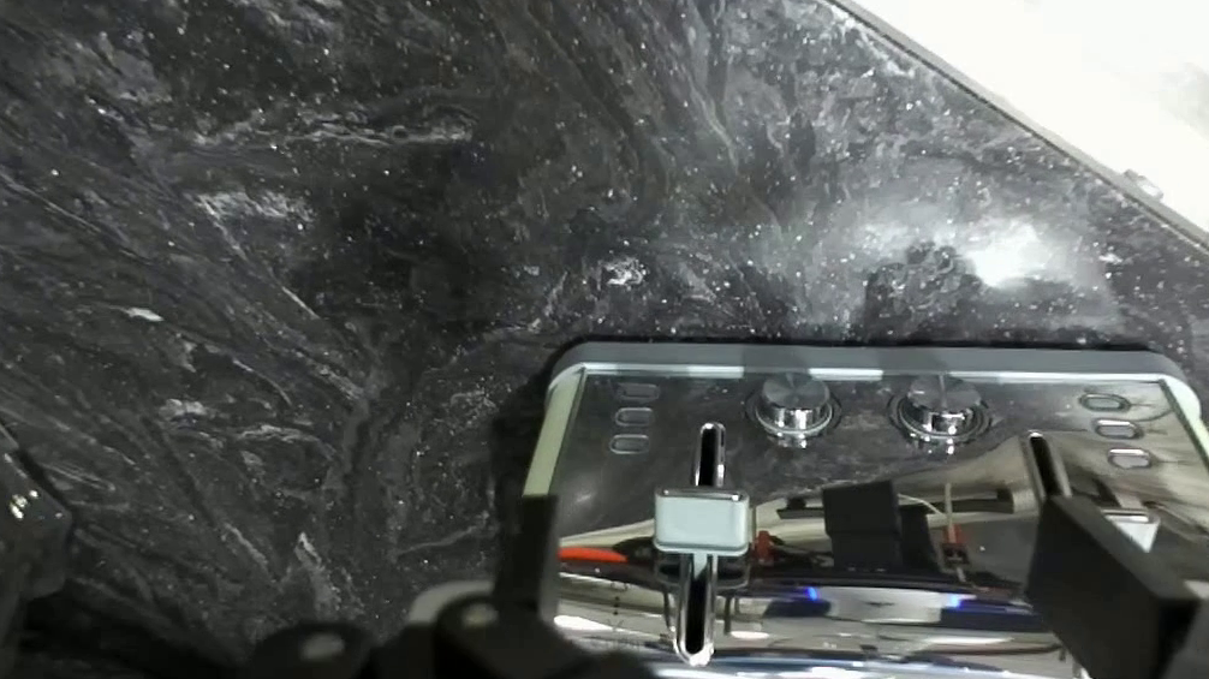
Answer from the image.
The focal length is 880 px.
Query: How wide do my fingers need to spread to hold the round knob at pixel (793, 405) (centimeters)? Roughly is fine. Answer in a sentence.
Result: I'd say 3 centimeters.
